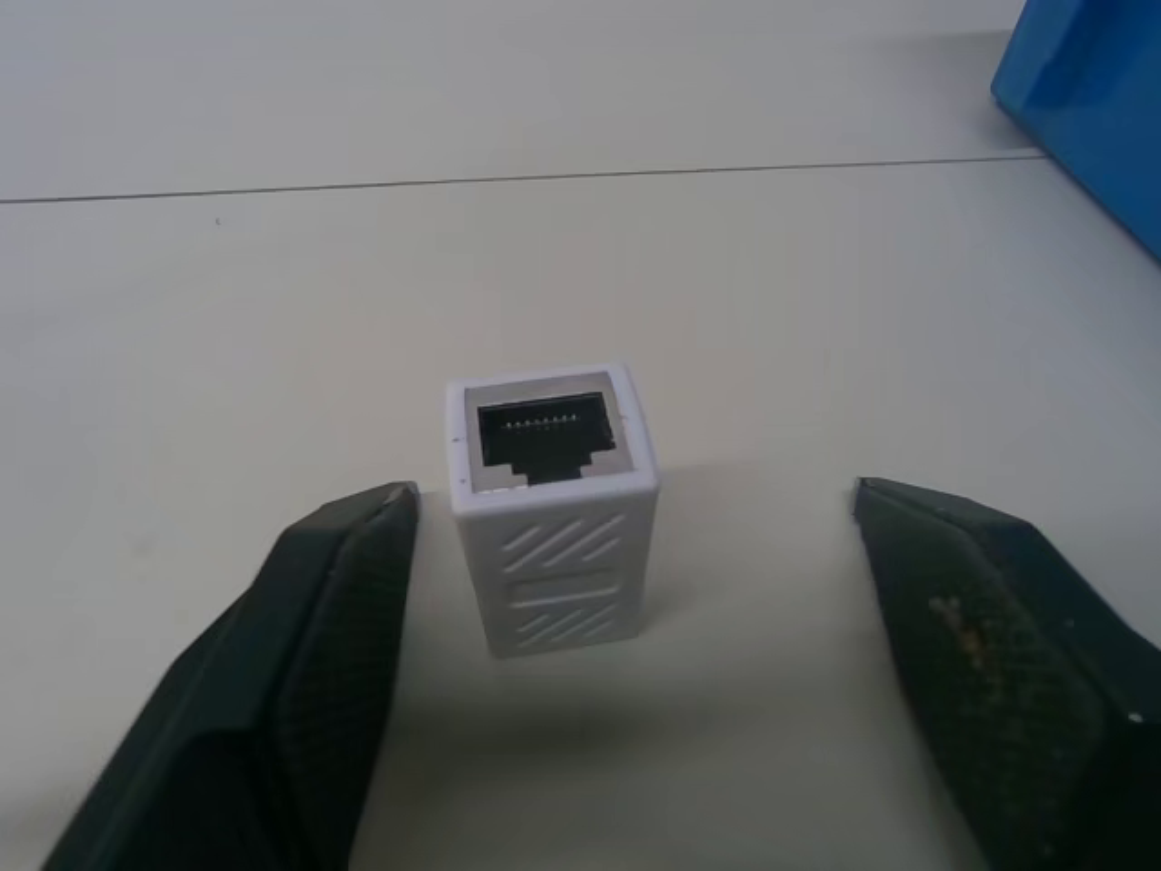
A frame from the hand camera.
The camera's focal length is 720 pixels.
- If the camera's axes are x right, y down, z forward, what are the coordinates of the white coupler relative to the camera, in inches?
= (-0.1, 0.3, 3.0)
